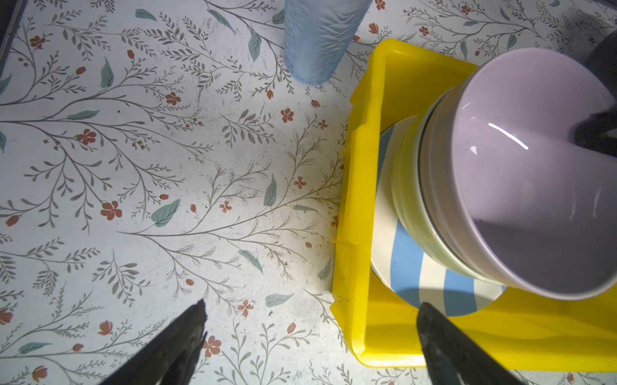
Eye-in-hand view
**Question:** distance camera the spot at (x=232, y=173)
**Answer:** That's 24 cm.

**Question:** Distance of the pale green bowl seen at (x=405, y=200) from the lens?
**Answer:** The camera is 17 cm from the pale green bowl seen at (x=405, y=200).

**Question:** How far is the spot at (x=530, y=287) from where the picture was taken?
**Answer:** About 12 cm from the camera.

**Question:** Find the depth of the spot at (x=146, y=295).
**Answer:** About 22 cm from the camera.

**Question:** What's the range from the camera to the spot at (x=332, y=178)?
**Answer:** 27 cm from the camera.

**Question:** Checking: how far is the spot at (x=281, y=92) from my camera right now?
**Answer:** Roughly 27 cm.

